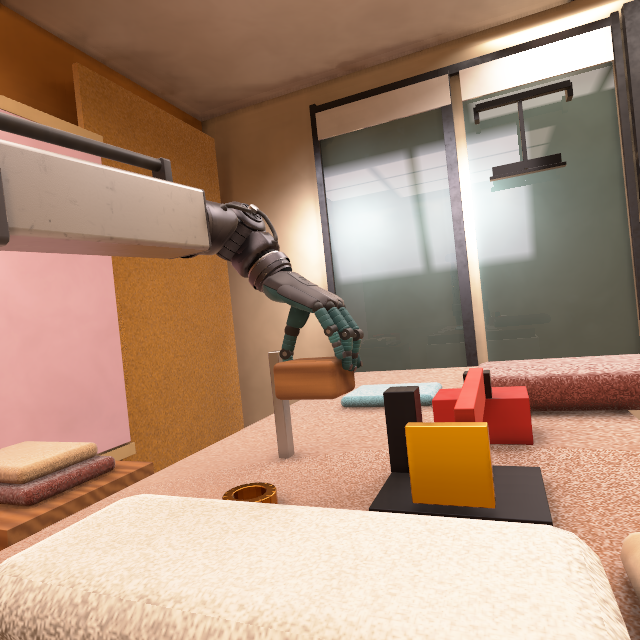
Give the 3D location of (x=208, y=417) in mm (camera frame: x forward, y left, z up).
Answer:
(3049, 771, -674)

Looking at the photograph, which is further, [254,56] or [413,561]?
[254,56]

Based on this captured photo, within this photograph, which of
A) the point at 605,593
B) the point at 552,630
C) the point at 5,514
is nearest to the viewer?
the point at 552,630

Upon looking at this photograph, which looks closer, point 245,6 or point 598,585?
point 598,585

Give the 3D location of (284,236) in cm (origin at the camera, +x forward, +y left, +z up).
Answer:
(351.4, 28.3, 66.6)

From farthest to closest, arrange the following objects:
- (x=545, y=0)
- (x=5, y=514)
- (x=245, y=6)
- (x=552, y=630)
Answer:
(x=545, y=0) > (x=245, y=6) > (x=5, y=514) > (x=552, y=630)

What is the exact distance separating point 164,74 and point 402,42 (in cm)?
162.9

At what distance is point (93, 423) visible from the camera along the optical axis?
206.3cm

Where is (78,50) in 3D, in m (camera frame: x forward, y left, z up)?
(2.674, 1.465, 1.635)

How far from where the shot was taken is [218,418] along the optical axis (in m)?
3.152

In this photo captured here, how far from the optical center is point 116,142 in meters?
2.518

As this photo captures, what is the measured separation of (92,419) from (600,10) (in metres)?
3.645

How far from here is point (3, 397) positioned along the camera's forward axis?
1.708m

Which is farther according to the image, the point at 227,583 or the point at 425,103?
the point at 425,103

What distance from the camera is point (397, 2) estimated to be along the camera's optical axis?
100.54 inches

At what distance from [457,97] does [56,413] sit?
3.007 m

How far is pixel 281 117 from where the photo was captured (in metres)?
3.478

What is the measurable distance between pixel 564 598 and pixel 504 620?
0.048 meters

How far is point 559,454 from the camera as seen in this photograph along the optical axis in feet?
2.516

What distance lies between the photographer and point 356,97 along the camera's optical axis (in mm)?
3179

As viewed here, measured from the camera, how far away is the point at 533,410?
1.051 meters

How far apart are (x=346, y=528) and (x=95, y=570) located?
0.224 m

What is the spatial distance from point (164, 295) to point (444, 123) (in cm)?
215.5
